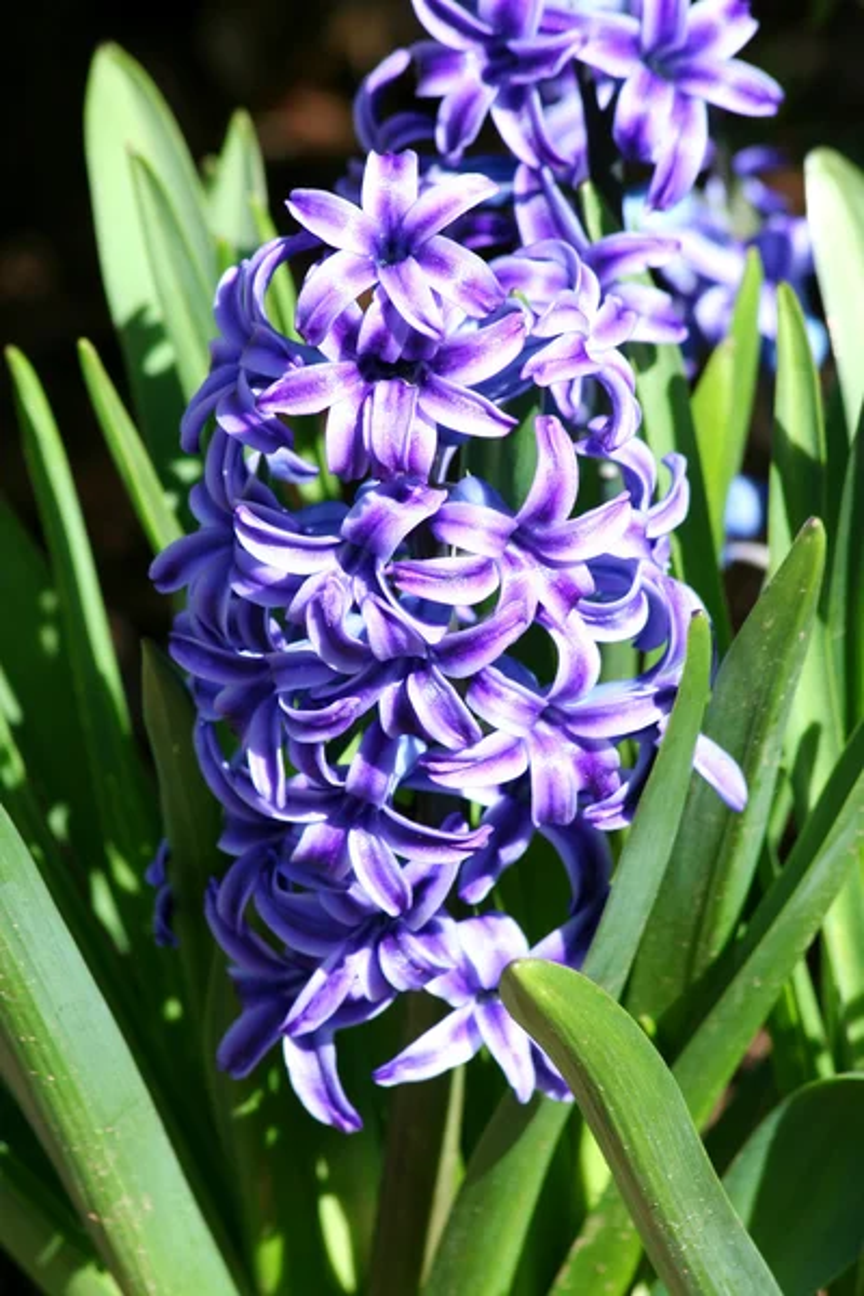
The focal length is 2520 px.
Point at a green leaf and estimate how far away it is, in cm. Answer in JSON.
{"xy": [705, 817], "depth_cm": 37.0}
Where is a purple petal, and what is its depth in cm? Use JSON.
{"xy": [681, 154], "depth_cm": 38.2}
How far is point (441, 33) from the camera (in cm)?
37.8
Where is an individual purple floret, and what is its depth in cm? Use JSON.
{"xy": [398, 389], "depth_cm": 32.1}
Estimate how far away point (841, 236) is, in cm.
43.5
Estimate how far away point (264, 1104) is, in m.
0.40
